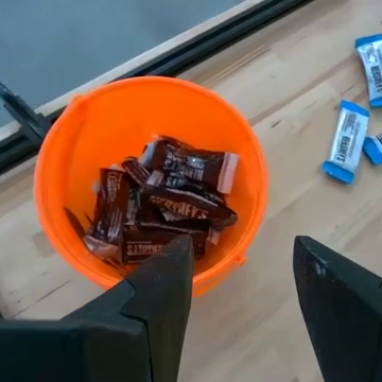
How far off are the gripper fingertips from the orange cup at pixel (x=55, y=159)? Answer: 173mm
